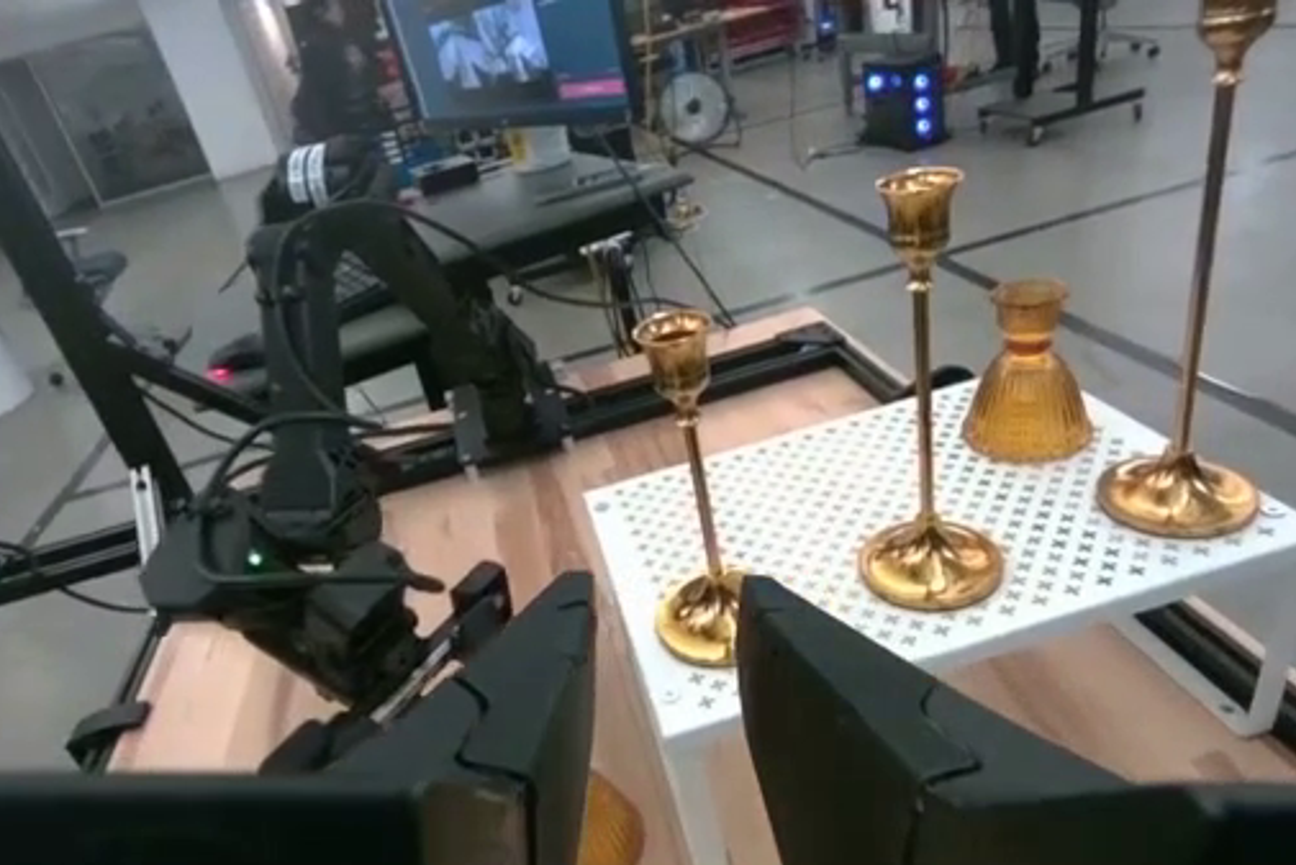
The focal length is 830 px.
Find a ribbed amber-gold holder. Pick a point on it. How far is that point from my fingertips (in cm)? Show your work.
Where the fingertips would meet: at (672, 609), depth ≈ 10.9 cm
Ribbed amber-gold holder: at (1030, 419), depth ≈ 47.5 cm
Forward = object depth − fingertip depth = 47.5 − 10.9 = 36.6 cm
Right of the fingertips ≈ 24.1 cm
Down from the fingertips ≈ -4.6 cm
Distance = √(forward² + right² + down²) = √(36.6² + 24.1² + (-4.6)²) = 44.1 cm
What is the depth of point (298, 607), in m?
0.488
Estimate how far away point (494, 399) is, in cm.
90.1
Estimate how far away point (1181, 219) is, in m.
3.201
